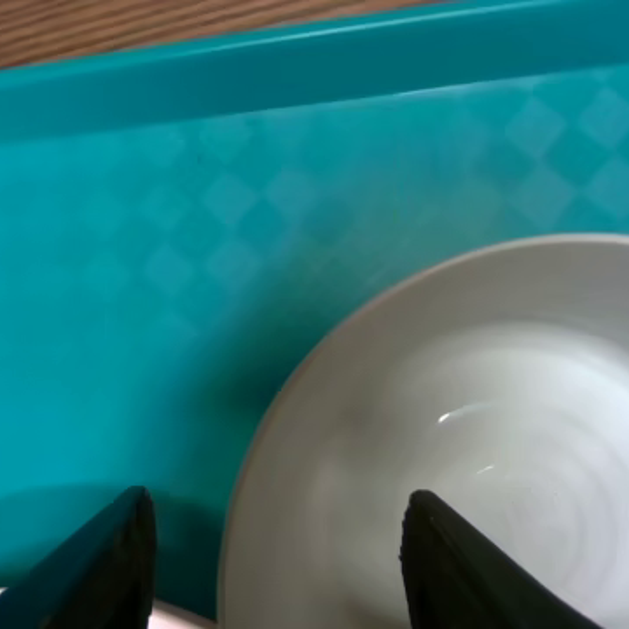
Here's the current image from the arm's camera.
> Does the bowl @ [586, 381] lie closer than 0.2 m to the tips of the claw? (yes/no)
Yes.
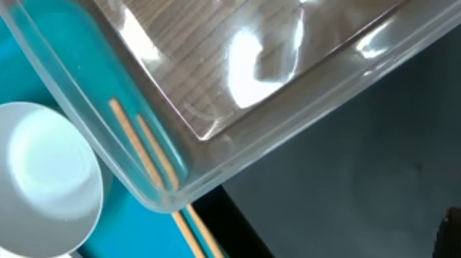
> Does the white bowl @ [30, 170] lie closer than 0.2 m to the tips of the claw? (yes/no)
No.
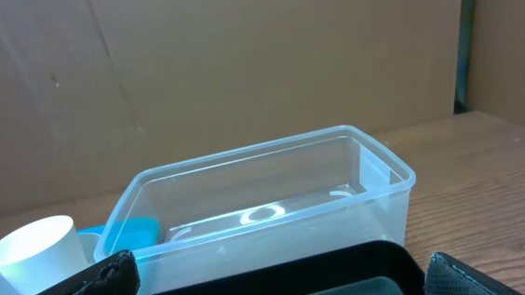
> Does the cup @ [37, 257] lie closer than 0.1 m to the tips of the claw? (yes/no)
No.
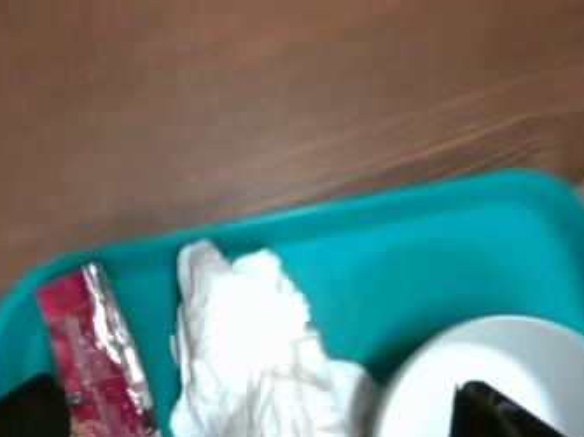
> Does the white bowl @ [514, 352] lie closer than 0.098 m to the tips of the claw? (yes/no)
No.
